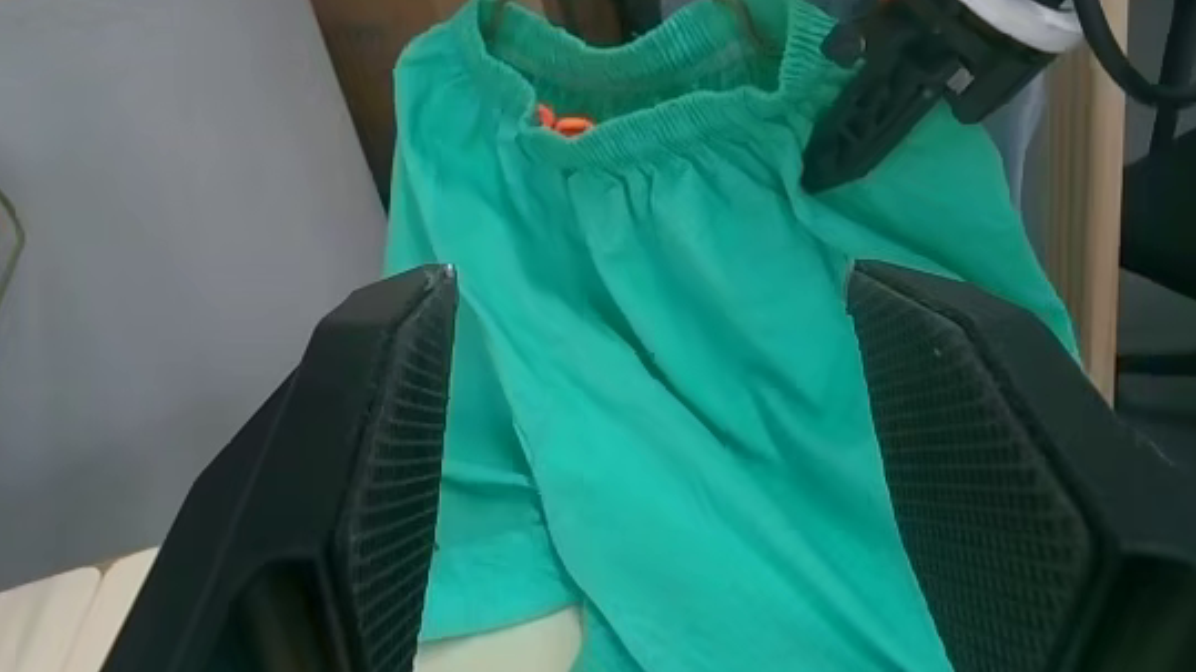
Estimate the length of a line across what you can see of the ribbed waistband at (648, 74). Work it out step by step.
Actual size ≈ 15.0 cm
Endpoints: (479, 85), (829, 64)
Size in the image = √((829 - 479)² + (85 - 64)²) = 351 px
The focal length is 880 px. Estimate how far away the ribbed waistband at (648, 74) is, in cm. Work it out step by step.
Distance = focal length · actual size / size in the image = 880 · 15.0 / 351 = 37.6 cm
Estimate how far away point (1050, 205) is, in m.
0.522
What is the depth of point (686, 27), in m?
0.388
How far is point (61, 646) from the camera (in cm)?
44.1
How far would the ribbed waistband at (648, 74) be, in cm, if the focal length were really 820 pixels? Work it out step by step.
Distance = focal length · actual size / size in the image = 820 · 15.0 / 351 = 35.0 cm
